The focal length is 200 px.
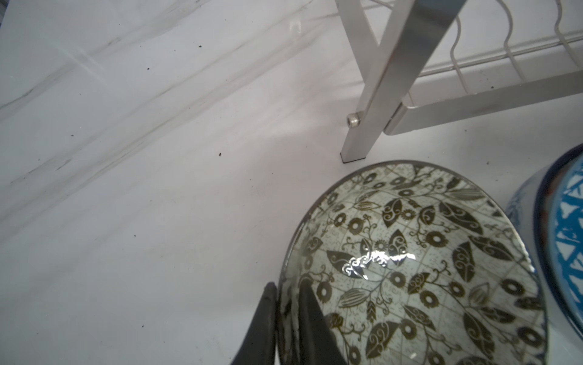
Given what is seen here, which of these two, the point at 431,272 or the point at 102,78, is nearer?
the point at 431,272

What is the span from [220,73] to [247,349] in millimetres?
221

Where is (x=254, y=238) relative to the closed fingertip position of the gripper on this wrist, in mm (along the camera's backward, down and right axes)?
(-72, -5, -27)

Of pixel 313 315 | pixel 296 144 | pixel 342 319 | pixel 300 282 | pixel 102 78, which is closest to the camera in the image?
pixel 313 315

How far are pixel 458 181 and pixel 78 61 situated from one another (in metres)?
0.378

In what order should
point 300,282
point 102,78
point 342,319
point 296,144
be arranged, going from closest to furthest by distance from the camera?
1. point 300,282
2. point 342,319
3. point 296,144
4. point 102,78

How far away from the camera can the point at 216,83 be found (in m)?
0.210

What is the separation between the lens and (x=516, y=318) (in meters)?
0.101

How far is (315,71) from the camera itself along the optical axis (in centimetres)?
20.3

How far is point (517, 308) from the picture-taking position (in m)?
0.101

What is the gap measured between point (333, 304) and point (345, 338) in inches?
0.69

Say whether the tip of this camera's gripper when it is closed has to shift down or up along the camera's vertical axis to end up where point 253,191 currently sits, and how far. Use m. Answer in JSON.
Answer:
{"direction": "up", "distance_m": 0.040}

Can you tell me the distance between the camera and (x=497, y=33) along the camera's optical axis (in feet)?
0.639

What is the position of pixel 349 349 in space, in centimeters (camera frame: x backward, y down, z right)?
(-12.1, 9.6, 3.6)

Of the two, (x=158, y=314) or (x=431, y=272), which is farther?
(x=158, y=314)

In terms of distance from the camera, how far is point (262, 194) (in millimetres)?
175

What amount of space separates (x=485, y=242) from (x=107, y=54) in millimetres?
377

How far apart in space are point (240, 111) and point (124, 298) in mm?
175

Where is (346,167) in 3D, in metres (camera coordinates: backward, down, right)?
(-0.175, -0.008, 0.050)

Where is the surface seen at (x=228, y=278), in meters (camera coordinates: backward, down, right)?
(-0.160, 0.074, -0.047)

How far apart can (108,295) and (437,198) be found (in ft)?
0.813

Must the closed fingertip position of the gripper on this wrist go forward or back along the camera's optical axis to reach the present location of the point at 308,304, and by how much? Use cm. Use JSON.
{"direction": "back", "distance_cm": 1.7}

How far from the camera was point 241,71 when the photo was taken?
0.694 feet

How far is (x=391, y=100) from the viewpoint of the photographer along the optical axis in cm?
10.5

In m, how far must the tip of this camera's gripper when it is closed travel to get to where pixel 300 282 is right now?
0.015

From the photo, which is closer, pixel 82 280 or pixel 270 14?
pixel 82 280

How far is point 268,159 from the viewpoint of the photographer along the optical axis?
0.182 metres
